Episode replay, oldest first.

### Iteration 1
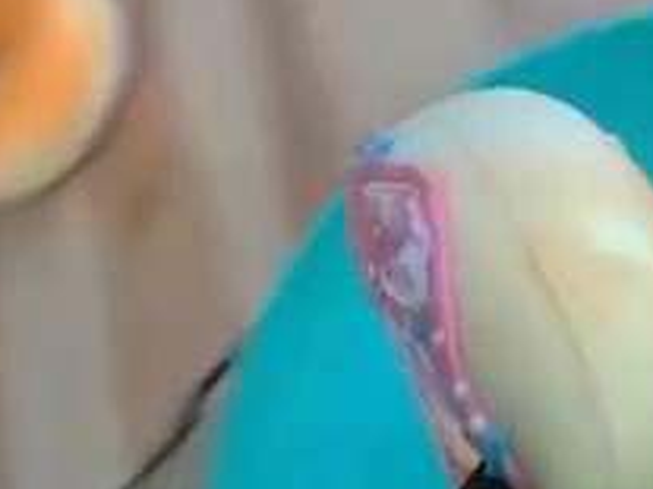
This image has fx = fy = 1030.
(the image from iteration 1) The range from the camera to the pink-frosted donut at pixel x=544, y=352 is 81 mm.

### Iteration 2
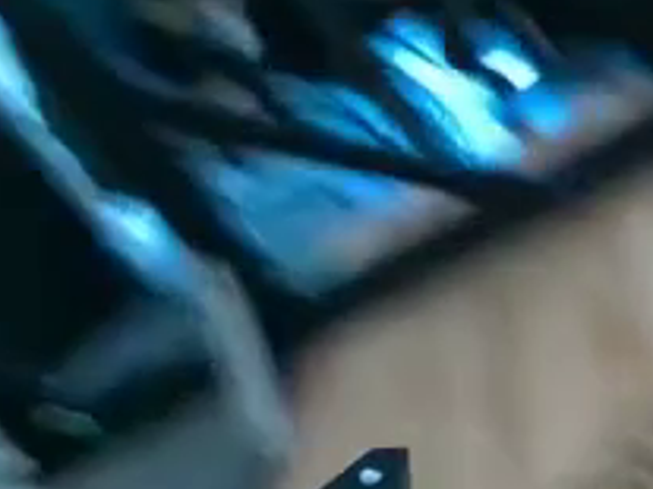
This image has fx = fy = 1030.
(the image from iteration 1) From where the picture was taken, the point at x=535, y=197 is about 88 mm away.
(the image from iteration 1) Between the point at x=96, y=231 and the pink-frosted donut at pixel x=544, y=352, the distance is 262 mm.
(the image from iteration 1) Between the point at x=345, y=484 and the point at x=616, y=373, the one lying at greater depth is the point at x=345, y=484.
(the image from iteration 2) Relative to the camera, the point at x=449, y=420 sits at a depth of 620 mm.
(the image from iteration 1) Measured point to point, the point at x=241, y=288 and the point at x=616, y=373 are 214 mm apart.
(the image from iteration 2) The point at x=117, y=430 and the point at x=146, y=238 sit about 227 mm from each other.
